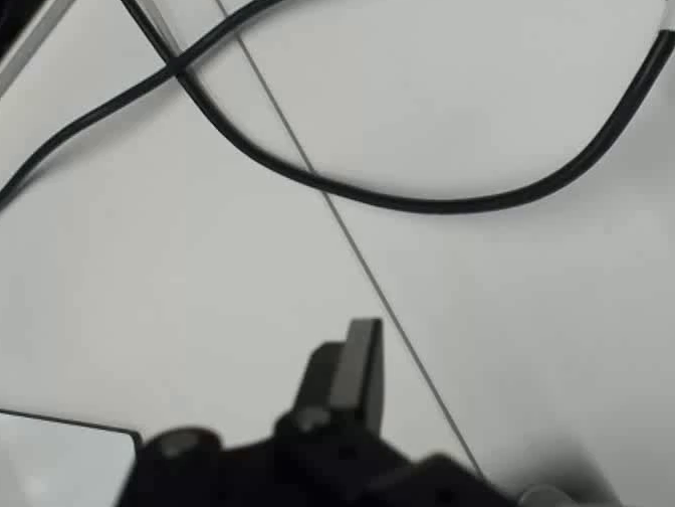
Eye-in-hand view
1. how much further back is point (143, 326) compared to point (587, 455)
15.9 centimetres
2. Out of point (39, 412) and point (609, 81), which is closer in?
Point (609, 81)
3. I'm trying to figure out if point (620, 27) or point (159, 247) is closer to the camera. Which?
Point (620, 27)
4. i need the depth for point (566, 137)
29.7 centimetres
